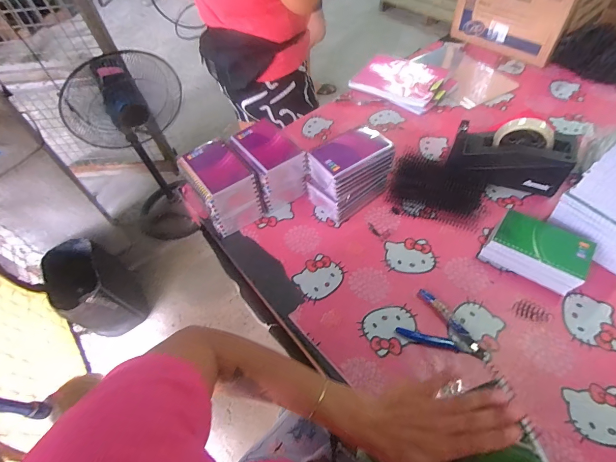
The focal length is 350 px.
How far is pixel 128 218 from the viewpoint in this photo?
206.3 centimetres

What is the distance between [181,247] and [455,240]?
1.514 metres

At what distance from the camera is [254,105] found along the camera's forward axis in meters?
1.113

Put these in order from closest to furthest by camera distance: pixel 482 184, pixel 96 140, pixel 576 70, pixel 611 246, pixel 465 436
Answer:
pixel 465 436 → pixel 611 246 → pixel 482 184 → pixel 576 70 → pixel 96 140

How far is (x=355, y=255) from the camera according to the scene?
617 millimetres

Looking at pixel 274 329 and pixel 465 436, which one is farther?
pixel 274 329

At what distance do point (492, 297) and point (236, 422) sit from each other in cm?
113.6

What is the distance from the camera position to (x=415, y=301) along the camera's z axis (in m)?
0.554

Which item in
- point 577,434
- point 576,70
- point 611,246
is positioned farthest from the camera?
point 576,70

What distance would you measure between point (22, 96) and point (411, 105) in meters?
2.088

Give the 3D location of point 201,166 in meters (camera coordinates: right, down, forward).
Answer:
(-0.195, -0.119, 0.631)

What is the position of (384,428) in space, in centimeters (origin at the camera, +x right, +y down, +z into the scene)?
(8.6, 22.2, 38.9)

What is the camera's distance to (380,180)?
655 mm

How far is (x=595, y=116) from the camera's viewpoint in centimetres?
77.9

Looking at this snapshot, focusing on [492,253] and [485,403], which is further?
[492,253]

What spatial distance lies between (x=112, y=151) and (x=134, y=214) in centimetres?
38.4

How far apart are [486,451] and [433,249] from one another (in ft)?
1.077

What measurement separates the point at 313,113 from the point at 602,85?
0.710 metres

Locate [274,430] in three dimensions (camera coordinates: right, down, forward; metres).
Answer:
(-0.063, 0.372, 0.644)

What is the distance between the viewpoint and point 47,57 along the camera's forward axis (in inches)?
64.02

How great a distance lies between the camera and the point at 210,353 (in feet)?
1.318

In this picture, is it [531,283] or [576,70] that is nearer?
[531,283]

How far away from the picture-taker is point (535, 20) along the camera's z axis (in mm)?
861
